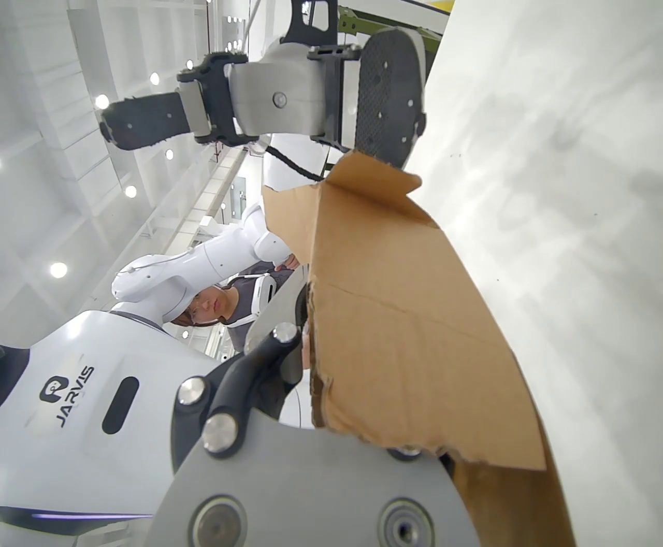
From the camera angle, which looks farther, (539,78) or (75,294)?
(75,294)

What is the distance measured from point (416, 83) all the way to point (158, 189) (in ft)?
21.235

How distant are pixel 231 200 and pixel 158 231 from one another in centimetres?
176.0

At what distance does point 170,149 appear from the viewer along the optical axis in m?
5.422

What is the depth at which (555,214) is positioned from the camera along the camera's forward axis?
216mm

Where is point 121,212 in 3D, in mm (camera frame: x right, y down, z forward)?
(-3800, -843, 4519)

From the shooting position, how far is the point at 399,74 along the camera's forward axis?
102mm

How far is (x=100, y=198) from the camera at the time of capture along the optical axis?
404.8 cm

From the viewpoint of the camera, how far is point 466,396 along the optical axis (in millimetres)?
63

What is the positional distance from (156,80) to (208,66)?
6.401 m

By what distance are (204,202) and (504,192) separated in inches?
260.75

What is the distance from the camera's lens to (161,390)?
1.086ft

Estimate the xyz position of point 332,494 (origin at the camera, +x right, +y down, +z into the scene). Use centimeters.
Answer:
(0.2, 4.8, 4.6)

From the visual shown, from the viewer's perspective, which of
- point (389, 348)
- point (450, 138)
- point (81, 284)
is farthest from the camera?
point (81, 284)

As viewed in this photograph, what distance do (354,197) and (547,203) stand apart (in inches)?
8.95

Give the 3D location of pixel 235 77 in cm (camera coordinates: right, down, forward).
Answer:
(-4.8, -9.9, 13.3)

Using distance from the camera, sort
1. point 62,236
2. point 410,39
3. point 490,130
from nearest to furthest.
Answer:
point 410,39 → point 490,130 → point 62,236

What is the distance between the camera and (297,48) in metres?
0.162

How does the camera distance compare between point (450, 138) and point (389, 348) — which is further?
point (450, 138)

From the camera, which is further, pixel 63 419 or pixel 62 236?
pixel 62 236

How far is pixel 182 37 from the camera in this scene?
4.891m

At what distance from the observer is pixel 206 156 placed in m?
6.465

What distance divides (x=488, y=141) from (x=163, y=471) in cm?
59.3
